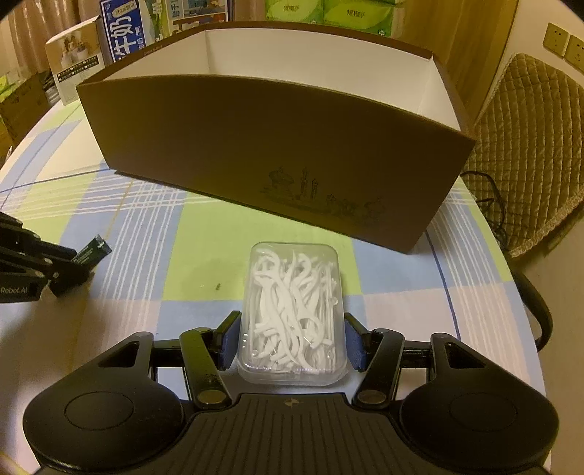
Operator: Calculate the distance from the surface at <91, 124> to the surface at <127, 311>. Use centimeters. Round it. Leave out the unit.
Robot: 20
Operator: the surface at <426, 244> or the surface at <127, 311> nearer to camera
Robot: surface at <127, 311>
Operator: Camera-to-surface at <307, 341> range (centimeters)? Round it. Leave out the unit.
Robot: 13
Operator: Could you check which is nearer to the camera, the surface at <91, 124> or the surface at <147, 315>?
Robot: surface at <147, 315>
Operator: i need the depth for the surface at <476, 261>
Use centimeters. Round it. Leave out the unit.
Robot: 21
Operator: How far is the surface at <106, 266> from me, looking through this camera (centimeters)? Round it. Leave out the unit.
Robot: 20
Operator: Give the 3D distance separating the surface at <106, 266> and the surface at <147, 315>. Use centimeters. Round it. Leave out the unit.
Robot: 7
